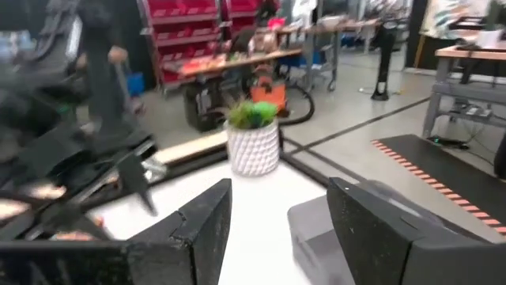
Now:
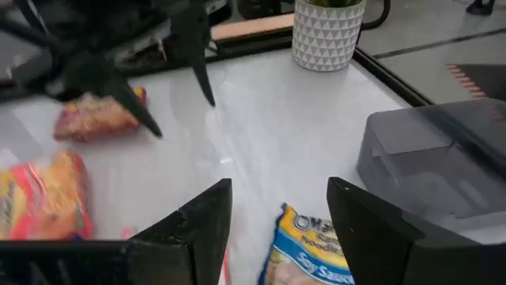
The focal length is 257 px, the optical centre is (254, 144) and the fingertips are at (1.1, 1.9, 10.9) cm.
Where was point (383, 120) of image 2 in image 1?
[300, 211]
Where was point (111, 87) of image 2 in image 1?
[78, 223]
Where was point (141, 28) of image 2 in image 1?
[95, 177]
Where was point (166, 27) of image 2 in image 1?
[114, 170]
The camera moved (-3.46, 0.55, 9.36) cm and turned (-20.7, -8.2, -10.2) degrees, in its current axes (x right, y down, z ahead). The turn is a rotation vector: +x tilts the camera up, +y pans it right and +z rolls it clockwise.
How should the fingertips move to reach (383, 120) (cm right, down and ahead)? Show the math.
In image 1: (300, 211)
Lens distortion: small
With the camera's turn undone = (300, 211) rotated by (20.7, 8.2, 10.2) degrees = (333, 128)
Disparity in x = 333 - 383 = -50 px
Pixels from centre = 333 - 254 = 79 px
Depth = (focal length * move right - pixels from centre * move ahead) / disparity = (257 * (-3.46) - 79 * 9.36) / (-50) = (-889.22 - 739.44) / (-50) = -1628.66 / (-50) = 32.6 cm
Right of the camera ≈ 16.6 cm
Down from the camera ≈ -3.0 cm
Offset = (right, down, depth) - fingertips = (16.6, -3.0, 32.6) - (1.1, 1.9, 10.9) = (15.5, -4.9, 21.7) cm
Is that point where the fingertips would close? no
